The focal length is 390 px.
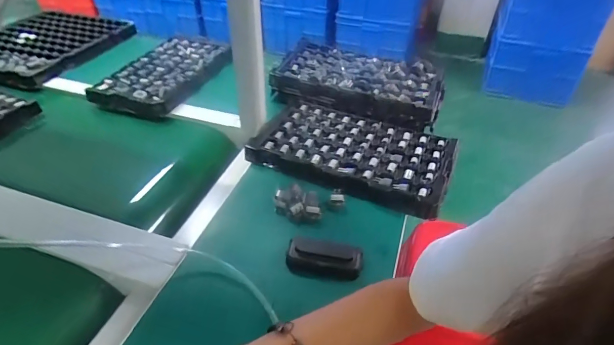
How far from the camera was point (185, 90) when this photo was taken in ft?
3.022

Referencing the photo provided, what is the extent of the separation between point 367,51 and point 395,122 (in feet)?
7.116

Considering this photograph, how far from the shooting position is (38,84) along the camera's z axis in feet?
3.133

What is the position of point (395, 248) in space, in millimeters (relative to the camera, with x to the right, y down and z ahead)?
(131, 111, 567)

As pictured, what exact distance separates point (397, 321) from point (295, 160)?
0.345 meters

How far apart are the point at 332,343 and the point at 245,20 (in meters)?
0.529

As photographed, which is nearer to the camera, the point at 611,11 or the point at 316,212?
the point at 316,212

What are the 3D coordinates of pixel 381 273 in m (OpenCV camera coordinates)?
(0.106, 0.143, 0.546)

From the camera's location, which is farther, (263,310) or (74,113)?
(74,113)

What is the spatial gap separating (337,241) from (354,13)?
2.265 m

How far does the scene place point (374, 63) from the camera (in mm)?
929

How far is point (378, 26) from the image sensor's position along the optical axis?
2.626 metres

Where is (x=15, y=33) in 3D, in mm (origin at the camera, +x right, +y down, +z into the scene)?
(-873, -418, 1155)

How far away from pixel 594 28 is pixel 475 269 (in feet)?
7.610

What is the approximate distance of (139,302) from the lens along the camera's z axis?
0.521 meters

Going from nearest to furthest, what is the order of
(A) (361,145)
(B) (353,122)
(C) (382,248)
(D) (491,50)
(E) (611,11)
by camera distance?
(C) (382,248)
(A) (361,145)
(B) (353,122)
(E) (611,11)
(D) (491,50)

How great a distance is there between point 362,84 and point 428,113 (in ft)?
0.516

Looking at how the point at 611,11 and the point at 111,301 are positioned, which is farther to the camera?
the point at 611,11

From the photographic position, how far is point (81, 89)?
93.5 centimetres

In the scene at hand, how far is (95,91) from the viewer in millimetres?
860

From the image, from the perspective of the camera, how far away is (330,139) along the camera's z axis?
761 mm

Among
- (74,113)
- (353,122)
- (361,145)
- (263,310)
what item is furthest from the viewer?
(74,113)

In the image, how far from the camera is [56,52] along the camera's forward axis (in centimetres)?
106.4
